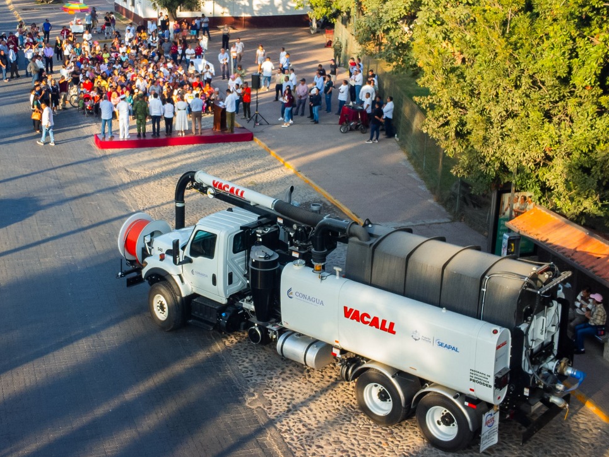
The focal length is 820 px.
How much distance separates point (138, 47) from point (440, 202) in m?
18.6

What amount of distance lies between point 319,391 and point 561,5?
813cm

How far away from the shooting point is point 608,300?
48.3 ft

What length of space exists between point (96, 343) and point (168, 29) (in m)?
30.3

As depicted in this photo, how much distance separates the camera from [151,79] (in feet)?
89.7

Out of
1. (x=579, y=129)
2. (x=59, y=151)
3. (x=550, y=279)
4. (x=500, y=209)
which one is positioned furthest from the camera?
(x=59, y=151)

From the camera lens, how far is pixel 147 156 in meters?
24.8

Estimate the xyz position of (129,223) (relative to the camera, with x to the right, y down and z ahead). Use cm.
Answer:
(-328, -10, 1532)

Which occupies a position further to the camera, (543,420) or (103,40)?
(103,40)

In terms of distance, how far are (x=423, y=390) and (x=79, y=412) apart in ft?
16.0

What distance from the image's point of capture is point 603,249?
1370cm

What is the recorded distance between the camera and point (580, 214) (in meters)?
16.1

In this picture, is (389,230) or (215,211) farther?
(215,211)

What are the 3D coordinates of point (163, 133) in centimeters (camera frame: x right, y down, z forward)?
(-466, -313, 2690)

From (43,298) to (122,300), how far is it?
1455mm

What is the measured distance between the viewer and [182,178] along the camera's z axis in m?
14.8

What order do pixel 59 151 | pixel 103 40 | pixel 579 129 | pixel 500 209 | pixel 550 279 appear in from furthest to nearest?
pixel 103 40 → pixel 59 151 → pixel 500 209 → pixel 579 129 → pixel 550 279

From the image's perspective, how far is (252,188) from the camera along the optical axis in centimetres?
2179

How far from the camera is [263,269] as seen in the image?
1272 cm

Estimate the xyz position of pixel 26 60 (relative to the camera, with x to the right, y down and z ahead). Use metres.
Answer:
(-12.57, -7.59, 36.60)

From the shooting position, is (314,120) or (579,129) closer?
(579,129)

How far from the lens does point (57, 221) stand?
1907 centimetres

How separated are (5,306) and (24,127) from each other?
13.7m
